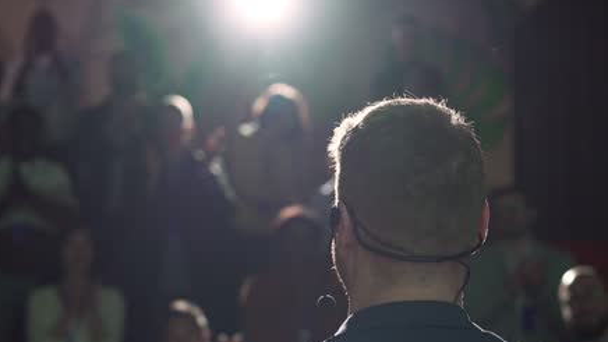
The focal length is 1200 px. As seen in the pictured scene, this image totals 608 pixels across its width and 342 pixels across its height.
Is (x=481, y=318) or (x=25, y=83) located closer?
(x=481, y=318)

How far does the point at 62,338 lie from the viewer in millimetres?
5250

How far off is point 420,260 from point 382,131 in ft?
0.52

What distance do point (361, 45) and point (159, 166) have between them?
4315 millimetres

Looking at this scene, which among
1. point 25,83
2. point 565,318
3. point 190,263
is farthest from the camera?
point 25,83

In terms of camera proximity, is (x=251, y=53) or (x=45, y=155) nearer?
(x=45, y=155)

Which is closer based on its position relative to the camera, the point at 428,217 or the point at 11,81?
the point at 428,217

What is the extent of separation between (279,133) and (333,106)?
388 centimetres

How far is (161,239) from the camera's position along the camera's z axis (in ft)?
19.7

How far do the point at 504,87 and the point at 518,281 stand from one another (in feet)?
15.3

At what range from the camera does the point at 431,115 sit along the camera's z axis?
142cm

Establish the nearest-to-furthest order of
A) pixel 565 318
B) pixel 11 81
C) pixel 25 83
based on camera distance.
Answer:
pixel 565 318 → pixel 25 83 → pixel 11 81

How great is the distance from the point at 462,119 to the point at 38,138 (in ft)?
16.7

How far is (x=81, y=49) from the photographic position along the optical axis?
9820 millimetres

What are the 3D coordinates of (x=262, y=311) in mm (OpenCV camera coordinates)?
(-181, 621, 5290)

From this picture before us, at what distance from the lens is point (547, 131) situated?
1003cm

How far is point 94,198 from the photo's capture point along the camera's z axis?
6.26 meters

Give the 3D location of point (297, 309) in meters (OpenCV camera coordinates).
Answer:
(-0.03, 0.60, 5.22)

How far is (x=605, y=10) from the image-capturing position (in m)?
10.2

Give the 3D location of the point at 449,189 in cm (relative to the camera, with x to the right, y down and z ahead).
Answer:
(17, 2, 140)

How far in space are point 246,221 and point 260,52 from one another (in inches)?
159

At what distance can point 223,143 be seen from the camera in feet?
22.0

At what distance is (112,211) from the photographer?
20.1 ft
